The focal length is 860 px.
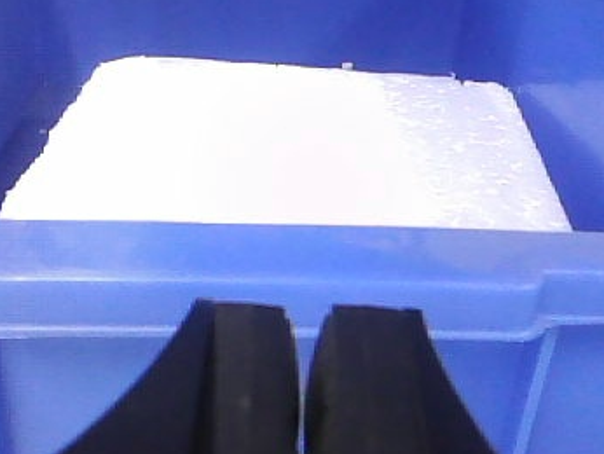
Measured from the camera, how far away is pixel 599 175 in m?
0.383

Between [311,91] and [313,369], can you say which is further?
[311,91]

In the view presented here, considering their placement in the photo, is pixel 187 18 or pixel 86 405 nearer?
pixel 86 405

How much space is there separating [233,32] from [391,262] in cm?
48.3

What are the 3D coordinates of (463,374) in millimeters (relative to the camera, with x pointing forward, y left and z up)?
(212, -39, -35)

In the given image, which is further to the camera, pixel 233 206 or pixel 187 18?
pixel 187 18

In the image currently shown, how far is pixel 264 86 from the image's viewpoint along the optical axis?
487 millimetres

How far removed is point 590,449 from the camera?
0.782 feet

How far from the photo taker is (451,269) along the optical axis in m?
0.185

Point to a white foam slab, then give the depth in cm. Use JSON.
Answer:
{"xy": [292, 144], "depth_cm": 42.9}

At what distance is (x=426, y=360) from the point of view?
0.347 feet

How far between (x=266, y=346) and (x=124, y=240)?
85 mm

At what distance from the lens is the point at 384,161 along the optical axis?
0.421 meters

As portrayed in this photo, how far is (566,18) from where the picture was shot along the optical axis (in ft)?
1.415

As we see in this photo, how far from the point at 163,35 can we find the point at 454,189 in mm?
317

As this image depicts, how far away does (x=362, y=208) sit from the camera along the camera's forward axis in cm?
38.3

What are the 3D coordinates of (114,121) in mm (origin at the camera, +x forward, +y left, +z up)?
(438, 96, 54)

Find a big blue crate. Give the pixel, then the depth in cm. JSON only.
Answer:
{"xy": [267, 268], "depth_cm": 17.7}
